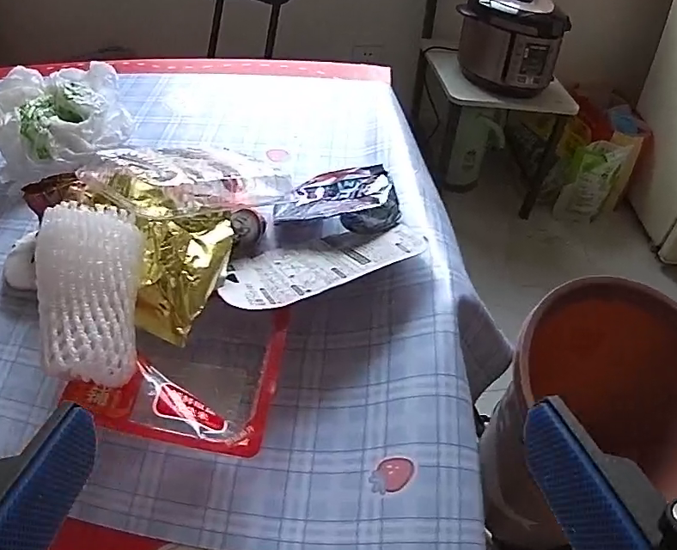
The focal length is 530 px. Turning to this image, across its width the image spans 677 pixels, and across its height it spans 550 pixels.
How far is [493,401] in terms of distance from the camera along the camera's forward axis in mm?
1206

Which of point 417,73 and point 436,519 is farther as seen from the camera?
point 417,73

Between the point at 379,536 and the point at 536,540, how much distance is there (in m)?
0.35

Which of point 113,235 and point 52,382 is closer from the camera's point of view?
point 113,235

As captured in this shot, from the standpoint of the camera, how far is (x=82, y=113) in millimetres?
547

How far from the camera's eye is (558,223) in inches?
63.99

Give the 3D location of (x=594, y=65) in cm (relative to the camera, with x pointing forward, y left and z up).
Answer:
(160.8, -91.8, 72.2)

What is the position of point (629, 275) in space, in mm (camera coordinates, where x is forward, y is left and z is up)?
(1496, -922, -10)

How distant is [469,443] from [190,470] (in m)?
0.19

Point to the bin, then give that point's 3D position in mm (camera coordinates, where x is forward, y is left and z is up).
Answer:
(629,368), at (553, -345, -113)

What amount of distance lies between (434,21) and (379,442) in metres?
1.47

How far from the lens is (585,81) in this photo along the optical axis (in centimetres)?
165.6

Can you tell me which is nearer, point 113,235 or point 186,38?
point 113,235

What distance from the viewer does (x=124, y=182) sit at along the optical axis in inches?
15.33

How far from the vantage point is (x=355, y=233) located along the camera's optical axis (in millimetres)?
455

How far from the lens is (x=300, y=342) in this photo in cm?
41.8

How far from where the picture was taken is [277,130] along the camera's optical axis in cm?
61.0

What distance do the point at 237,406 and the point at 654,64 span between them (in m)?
1.75
